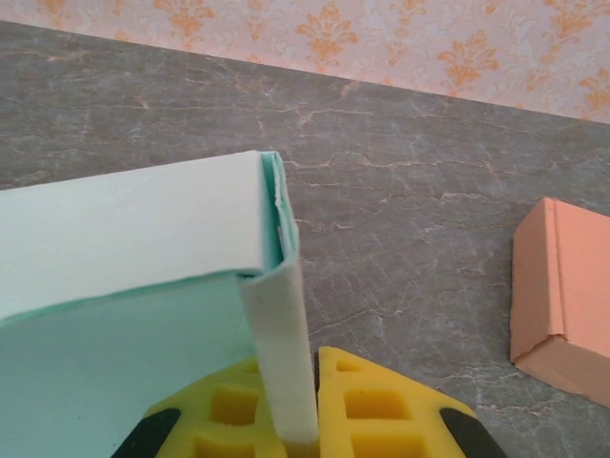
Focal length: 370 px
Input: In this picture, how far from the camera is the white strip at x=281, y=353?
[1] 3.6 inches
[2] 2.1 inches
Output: [2] 2.1 inches
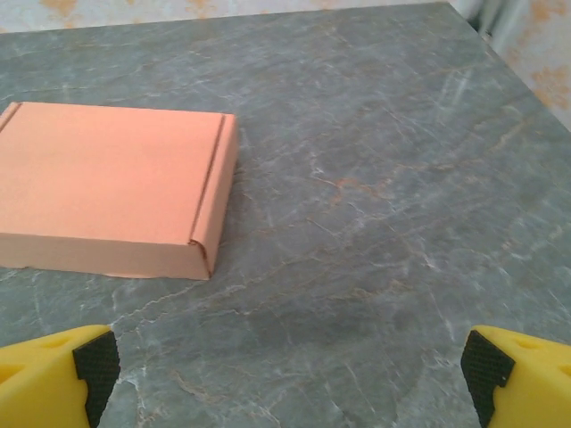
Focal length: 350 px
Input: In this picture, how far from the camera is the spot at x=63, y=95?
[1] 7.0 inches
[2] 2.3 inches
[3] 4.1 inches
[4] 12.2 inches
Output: [4] 12.2 inches
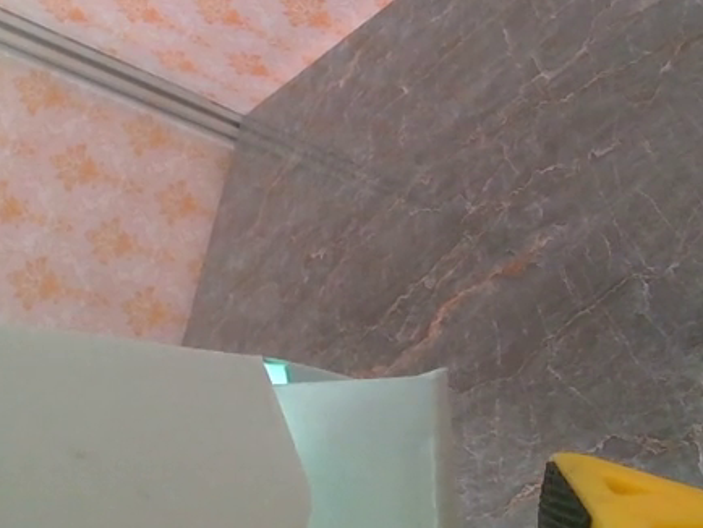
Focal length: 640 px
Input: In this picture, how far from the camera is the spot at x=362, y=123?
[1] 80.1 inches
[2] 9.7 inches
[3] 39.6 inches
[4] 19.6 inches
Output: [4] 19.6 inches
